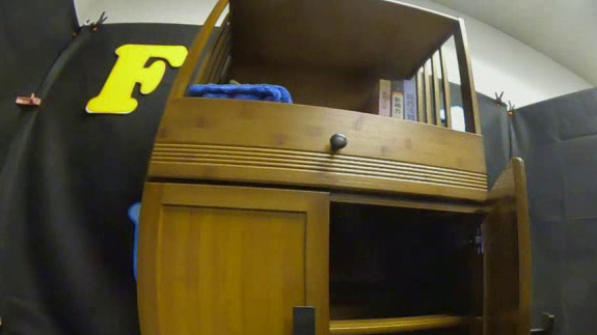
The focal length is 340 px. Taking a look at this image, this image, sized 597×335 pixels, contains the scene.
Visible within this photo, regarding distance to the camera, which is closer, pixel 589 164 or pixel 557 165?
pixel 589 164

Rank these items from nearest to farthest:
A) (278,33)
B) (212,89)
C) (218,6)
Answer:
(212,89) → (218,6) → (278,33)

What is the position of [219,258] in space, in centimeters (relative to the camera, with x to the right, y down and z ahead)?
(-11.6, 13.8, 44.5)

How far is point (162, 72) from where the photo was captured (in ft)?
3.372

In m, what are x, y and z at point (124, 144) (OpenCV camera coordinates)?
(-0.541, -0.103, 0.922)

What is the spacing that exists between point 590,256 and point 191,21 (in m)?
1.864

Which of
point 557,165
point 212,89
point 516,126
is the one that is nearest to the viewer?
point 212,89

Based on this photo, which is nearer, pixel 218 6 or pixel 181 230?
pixel 181 230

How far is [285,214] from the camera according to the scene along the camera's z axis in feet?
1.555

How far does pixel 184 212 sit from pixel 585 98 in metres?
1.541

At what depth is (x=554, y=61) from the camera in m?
2.032

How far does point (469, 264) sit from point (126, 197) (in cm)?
90.2

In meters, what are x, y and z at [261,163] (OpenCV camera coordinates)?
(-0.057, -0.008, 0.500)

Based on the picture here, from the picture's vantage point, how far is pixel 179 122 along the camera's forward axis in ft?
1.698

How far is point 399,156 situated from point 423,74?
1.912 feet

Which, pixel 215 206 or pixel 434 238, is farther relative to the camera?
pixel 434 238

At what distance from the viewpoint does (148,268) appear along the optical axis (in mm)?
426

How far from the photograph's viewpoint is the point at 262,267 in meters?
0.447

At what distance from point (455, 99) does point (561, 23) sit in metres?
1.534

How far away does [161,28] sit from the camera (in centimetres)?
109.3

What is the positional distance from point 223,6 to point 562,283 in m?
1.529

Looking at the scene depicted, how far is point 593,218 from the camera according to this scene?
875 mm

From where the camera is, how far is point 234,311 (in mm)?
422
